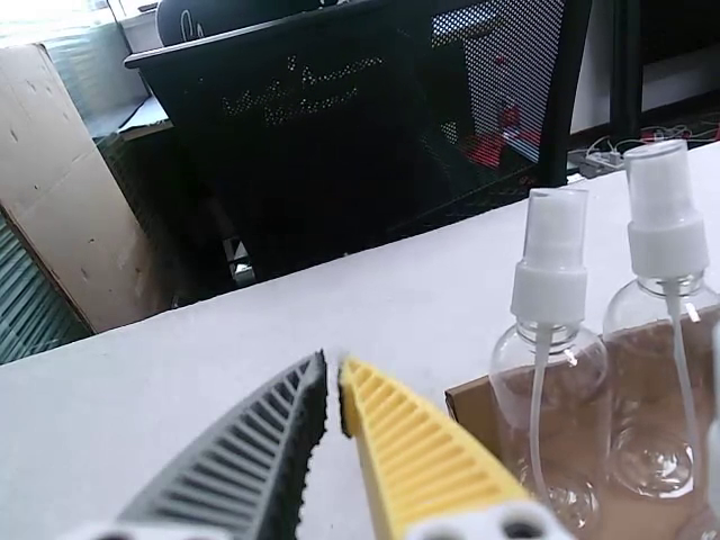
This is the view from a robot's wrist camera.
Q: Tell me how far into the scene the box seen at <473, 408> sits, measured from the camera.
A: About 23.7 centimetres.
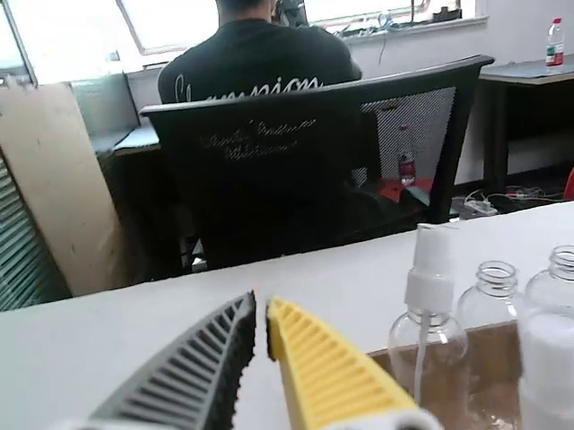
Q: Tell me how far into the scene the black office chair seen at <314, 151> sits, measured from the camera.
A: About 64.8 centimetres.
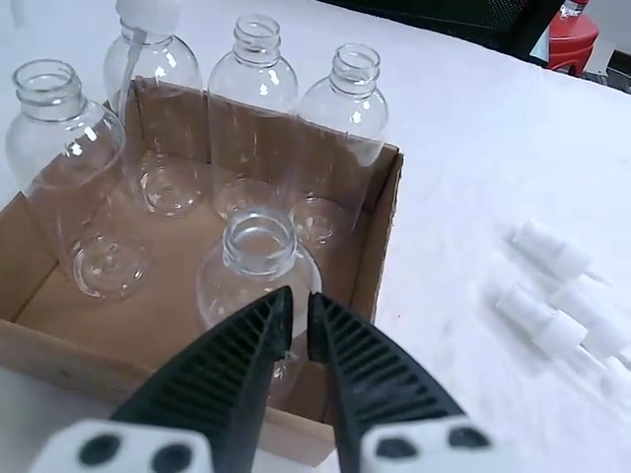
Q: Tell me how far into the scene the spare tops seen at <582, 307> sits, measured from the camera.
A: About 26.1 centimetres.
